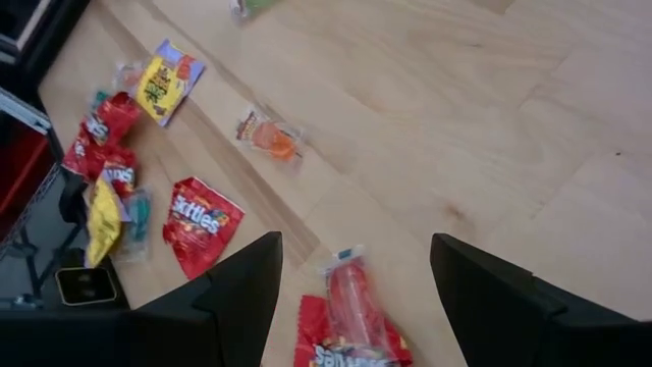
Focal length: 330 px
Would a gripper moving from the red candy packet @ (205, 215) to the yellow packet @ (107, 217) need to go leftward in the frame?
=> Yes
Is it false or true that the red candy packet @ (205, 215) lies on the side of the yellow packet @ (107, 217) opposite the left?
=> True
